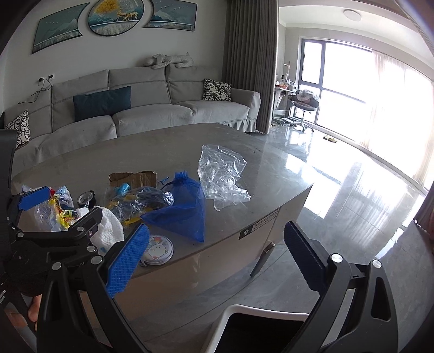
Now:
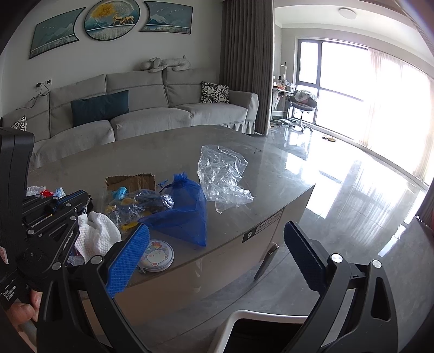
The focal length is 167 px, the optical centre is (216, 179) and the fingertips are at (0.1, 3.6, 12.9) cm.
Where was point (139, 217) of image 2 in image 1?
[140, 213]
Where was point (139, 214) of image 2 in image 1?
[141, 210]
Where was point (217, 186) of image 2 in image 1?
[216, 185]
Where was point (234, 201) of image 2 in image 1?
[231, 200]
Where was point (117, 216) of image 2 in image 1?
[120, 211]
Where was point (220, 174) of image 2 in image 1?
[220, 173]
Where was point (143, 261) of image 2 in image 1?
[145, 255]
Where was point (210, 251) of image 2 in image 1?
[208, 246]
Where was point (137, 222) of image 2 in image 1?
[139, 217]
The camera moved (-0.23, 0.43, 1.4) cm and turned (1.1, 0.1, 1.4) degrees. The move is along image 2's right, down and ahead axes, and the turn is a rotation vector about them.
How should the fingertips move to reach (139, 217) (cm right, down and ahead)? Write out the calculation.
Same point in image 1: (140, 213)
Lens distortion: small
Corrected for the turn = (140, 213) rotated by (-1.1, -0.1, -1.4) degrees = (140, 218)
Shift in x = 140 - 139 = 1 px, too small to triangulate
Estimated depth ≈ 24.9 cm
Right of the camera ≈ -12.8 cm
Down from the camera ≈ 6.3 cm
Offset = (right, down, depth) - fingertips = (-12.8, 6.3, 24.9) - (0.1, 3.6, 12.9) = (-12.9, 2.7, 12.0) cm
Is that point where the fingertips would close? no
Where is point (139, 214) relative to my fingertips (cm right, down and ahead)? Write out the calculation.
Same point in image 1: (141, 210)
Lens distortion: small
Corrected for the turn = (141, 210) rotated by (-1.1, -0.1, -1.4) degrees = (141, 215)
Shift in x = 141 - 139 = 2 px, too small to triangulate
Estimated depth ≈ 25.2 cm
Right of the camera ≈ -12.8 cm
Down from the camera ≈ 5.8 cm
Offset = (right, down, depth) - fingertips = (-12.8, 5.8, 25.2) - (0.1, 3.6, 12.9) = (-12.9, 2.2, 12.3) cm
Is that point where the fingertips would close? no
